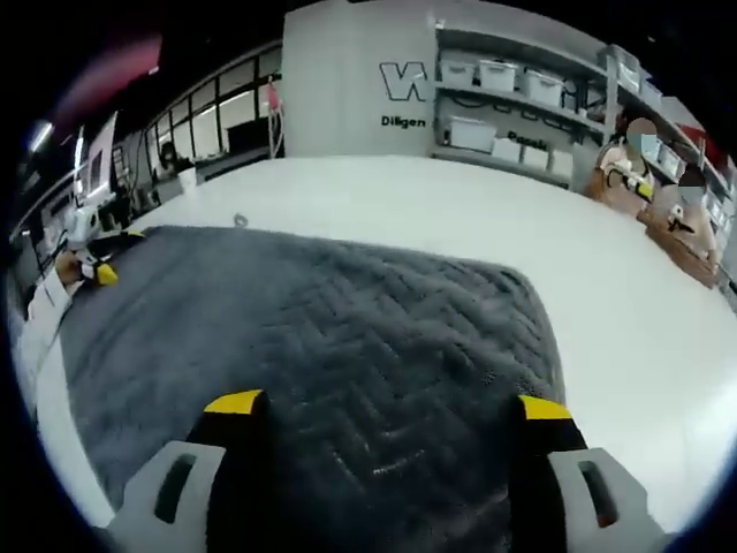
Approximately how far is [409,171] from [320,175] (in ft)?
0.739

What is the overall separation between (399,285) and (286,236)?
15.4cm

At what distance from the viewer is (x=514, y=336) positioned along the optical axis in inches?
5.66

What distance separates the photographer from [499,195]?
441mm

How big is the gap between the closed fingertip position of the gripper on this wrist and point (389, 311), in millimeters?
54

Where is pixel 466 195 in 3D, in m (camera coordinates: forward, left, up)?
(0.418, -0.160, 0.175)

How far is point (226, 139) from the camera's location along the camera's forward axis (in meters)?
3.117

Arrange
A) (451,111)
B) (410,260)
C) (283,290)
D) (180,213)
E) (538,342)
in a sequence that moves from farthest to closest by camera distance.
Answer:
1. (451,111)
2. (180,213)
3. (410,260)
4. (283,290)
5. (538,342)

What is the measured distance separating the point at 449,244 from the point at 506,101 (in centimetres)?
246.0

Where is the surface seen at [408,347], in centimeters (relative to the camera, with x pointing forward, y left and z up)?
(14.1, -1.6, -3.5)

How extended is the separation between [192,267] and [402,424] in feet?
0.858

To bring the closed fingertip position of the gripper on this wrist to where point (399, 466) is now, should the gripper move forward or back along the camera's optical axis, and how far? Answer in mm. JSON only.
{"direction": "back", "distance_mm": 41}

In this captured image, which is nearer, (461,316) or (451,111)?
(461,316)

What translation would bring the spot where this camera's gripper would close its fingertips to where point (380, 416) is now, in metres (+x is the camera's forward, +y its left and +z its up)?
(-0.020, 0.012, -0.007)

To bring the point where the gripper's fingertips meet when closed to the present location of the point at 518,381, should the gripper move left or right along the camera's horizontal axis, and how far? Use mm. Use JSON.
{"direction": "right", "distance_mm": 67}

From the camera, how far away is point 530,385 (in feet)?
0.372

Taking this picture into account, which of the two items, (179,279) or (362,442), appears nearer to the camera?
(362,442)

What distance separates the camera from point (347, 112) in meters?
2.124

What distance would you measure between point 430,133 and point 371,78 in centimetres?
88.5

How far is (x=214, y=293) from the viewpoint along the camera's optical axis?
17.8 centimetres

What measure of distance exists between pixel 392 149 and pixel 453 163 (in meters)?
1.874

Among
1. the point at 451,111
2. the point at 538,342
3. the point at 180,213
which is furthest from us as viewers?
the point at 451,111

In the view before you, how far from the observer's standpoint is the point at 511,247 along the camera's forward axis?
25.4 centimetres

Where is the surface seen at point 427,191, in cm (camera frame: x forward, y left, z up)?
(41.6, -8.4, 17.5)

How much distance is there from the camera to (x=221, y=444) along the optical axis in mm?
60

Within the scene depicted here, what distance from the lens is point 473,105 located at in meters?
1.765
